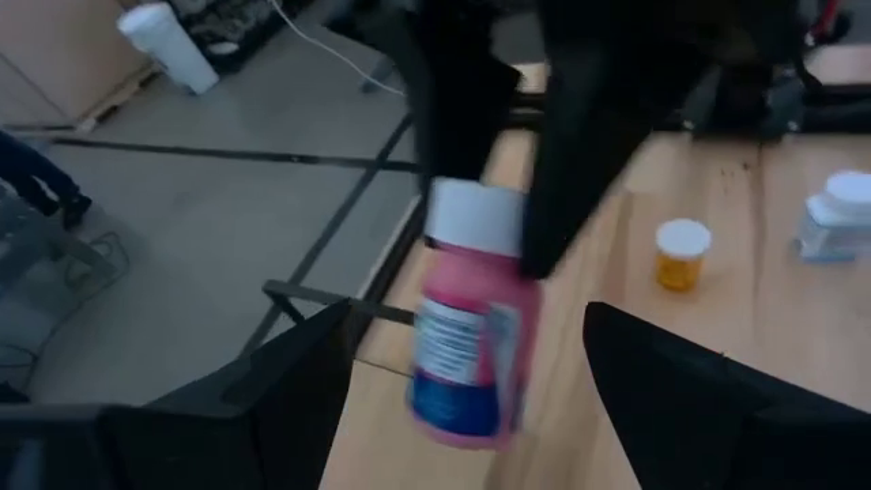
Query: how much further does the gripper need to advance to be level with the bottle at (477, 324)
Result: 0.9 centimeters
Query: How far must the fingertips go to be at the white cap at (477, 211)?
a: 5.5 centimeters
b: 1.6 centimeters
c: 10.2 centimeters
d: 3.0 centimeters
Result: d
